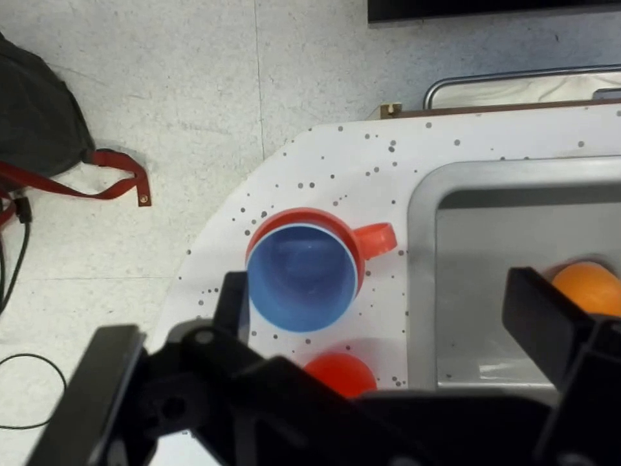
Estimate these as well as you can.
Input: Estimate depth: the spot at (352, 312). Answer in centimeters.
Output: approx. 26.8 centimetres
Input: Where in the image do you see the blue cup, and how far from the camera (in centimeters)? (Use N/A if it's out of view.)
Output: (301, 278), 21.9 centimetres
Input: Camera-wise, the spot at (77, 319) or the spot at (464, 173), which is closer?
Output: the spot at (464, 173)
